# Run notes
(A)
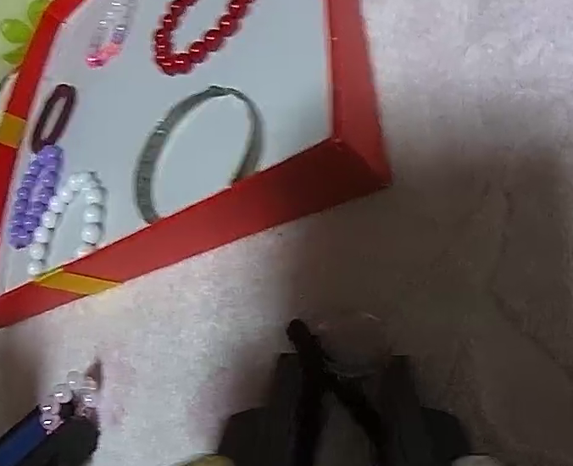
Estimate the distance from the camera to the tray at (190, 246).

Maybe 18.1 cm.

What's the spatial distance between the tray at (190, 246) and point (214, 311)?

About 2.4 cm, straight-line.

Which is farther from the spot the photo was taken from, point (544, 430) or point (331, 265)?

The farther one is point (331, 265).

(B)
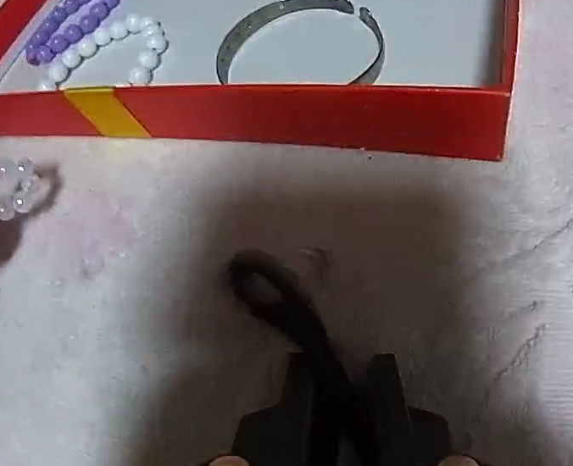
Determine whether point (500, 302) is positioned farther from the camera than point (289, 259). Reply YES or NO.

NO

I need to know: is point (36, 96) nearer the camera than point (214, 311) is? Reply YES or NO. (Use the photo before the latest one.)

NO

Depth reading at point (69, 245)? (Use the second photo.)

Close to 17.9 cm.

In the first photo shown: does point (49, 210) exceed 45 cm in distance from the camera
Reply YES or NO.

NO

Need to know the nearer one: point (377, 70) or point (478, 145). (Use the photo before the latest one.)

point (478, 145)

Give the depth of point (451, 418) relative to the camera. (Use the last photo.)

Around 11.7 cm.

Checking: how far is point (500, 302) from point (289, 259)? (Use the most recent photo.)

About 6.0 cm.

